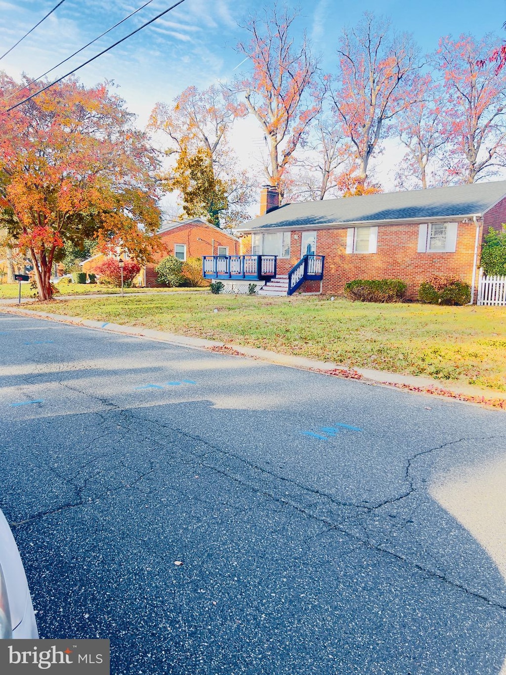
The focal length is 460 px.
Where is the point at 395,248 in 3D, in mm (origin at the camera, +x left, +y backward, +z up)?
(-6847, -21953, 4272)

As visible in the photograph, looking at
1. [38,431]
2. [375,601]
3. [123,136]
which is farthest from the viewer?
[123,136]

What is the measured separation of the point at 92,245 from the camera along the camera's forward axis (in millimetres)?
37031

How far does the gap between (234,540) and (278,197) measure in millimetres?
32061

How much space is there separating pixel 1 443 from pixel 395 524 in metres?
3.51

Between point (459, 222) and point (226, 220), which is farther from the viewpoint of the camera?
point (226, 220)

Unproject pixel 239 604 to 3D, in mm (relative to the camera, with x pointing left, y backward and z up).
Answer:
(65, -2279, -1328)

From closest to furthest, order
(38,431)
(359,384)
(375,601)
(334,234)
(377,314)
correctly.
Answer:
(375,601) → (38,431) → (359,384) → (377,314) → (334,234)

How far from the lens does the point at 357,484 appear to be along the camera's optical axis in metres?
3.60

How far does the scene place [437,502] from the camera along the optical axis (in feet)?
11.0

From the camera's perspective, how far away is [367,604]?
7.56 feet

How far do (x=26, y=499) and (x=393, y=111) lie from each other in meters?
38.0

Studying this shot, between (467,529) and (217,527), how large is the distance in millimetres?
1648

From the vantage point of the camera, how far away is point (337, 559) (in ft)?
8.73

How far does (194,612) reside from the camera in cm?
221

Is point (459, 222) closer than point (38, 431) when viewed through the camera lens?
No

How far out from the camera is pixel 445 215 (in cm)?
1995

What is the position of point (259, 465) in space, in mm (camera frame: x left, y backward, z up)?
(-53, -3889, -1085)

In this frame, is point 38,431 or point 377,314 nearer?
point 38,431

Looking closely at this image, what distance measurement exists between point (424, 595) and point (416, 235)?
821 inches

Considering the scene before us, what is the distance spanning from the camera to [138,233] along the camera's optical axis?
18.7 m

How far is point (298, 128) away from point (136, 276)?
17365 mm

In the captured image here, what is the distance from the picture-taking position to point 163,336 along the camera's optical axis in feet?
37.0
